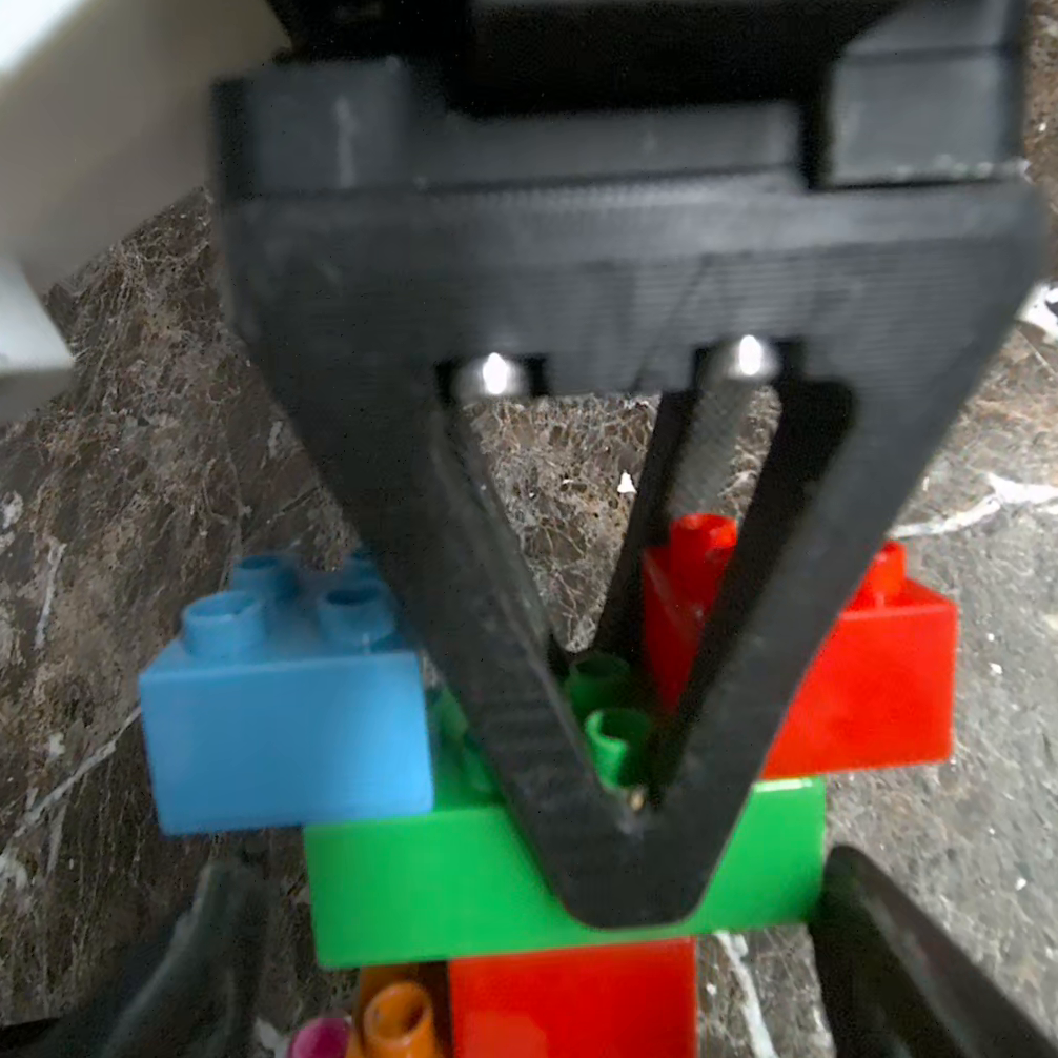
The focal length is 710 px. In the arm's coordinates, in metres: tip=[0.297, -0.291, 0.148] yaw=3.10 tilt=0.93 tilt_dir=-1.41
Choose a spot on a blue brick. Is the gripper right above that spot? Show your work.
Blue brick: at (289, 741)
Where the gripper would land: (527, 878)
Error right in the picture ≈ -0.021 m
Error up in the picture ≈ 0.014 m
Picture right, in the arm's axes = (cos(yaw), sin(yaw)) = (cos(3.10), sin(3.10)) = (-0.999, 0.042)
Picture up, in the arm's axes = (-sin(yaw), cos(yaw)) = (-0.042, -0.999)
Move = error right × picture right + error up × picture up = -0.021 × (-0.999, 0.042) + 0.014 × (-0.042, -0.999) = (0.020, -0.015) m
Target = tip + move = (0.297, -0.291) + (0.020, -0.015) = (0.317, -0.306) m
Length of the move = √(0.020² + (-0.015)²) = 0.025 m
Lined up (within 0.02 m)? 0.025 ≥ 0.02, so no
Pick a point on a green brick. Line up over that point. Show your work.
Green brick: at (430, 893)
Where the gripper would land: (527, 878)
Error right in the picture ≈ -0.009 m
Error up in the picture ≈ 0.000 m
Picture right, in the arm's axes = (cos(yaw), sin(yaw)) = (cos(3.10), sin(3.10)) = (-0.999, 0.042)
Picture up, in the arm's axes = (-sin(yaw), cos(yaw)) = (-0.042, -0.999)
Move = error right × picture right + error up × picture up = -0.009 × (-0.999, 0.042) + 0.000 × (-0.042, -0.999) = (0.009, 0.000) m
Target = tip + move = (0.297, -0.291) + (0.009, 0.000) = (0.306, -0.291) m
Length of the move = √(0.009² + 0.000²) = 0.009 m
Lined up to begin with (within 0.02 m)? 0.009 < 0.02, so yes
